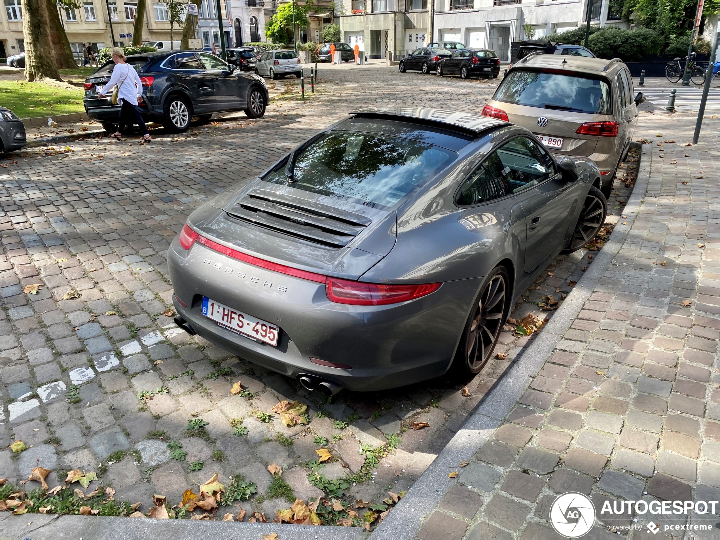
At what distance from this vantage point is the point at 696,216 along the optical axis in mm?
6645

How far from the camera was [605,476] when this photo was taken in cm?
272

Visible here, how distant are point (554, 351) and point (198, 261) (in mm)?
2495

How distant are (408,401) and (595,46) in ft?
110

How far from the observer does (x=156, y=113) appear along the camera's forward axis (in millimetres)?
11508

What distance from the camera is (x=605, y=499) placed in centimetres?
258

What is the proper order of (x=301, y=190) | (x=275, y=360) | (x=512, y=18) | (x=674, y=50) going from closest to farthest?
(x=275, y=360) < (x=301, y=190) < (x=674, y=50) < (x=512, y=18)

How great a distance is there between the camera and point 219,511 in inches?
106

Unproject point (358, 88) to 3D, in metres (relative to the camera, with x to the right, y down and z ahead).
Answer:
(-0.05, -7.73, 23.67)

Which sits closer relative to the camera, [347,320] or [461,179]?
[347,320]

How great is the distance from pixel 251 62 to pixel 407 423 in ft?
113

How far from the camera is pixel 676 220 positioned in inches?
256

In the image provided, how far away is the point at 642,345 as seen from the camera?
395 centimetres

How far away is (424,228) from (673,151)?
9.26m

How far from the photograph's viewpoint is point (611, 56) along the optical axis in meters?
30.7

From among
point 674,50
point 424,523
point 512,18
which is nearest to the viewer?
point 424,523

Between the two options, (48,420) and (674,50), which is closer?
(48,420)

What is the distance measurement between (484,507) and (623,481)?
0.72 metres

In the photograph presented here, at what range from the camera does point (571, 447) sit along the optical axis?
9.63ft

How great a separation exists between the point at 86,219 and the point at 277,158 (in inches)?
155

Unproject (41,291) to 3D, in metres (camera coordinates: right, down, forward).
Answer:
(-2.76, 0.19, 4.80)

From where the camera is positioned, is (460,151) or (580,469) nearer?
(580,469)

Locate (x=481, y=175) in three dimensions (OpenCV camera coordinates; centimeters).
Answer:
(83, -64, 378)
